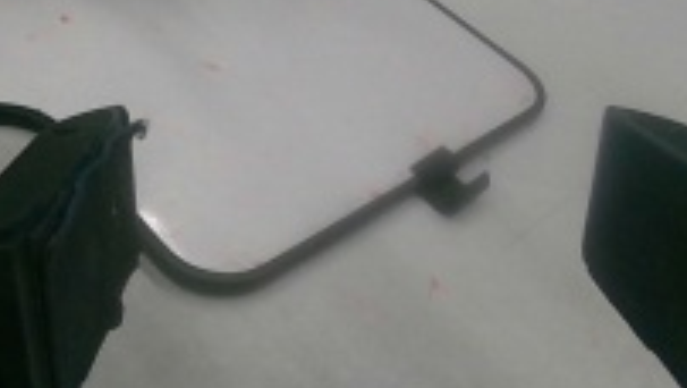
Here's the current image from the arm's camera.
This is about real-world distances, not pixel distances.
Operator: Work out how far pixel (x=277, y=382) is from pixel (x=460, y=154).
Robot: Just about 0.097 meters.
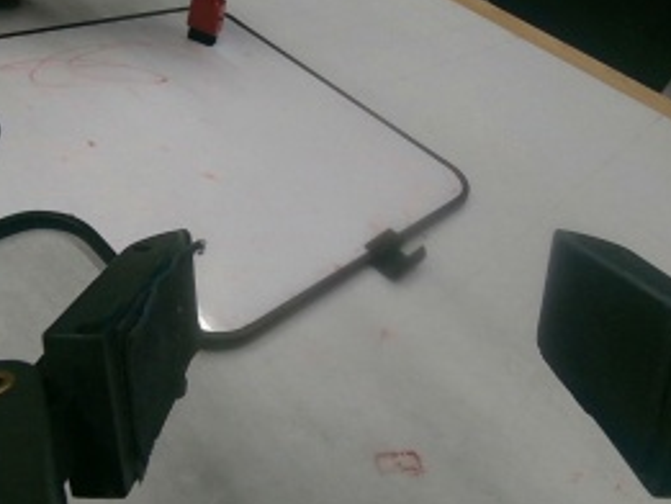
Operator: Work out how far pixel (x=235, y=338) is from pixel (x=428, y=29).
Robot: Just about 0.309 meters.
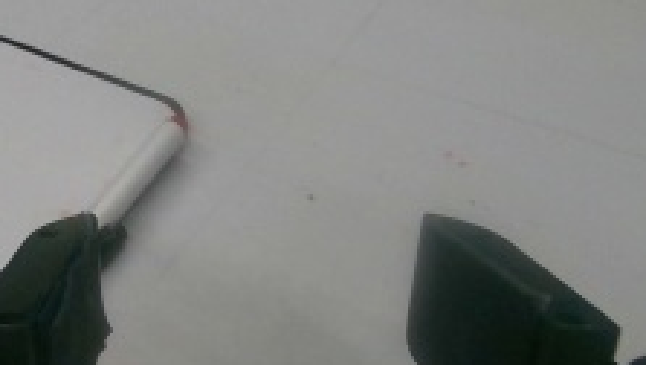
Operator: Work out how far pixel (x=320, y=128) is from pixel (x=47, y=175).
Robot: Just about 0.104 meters.
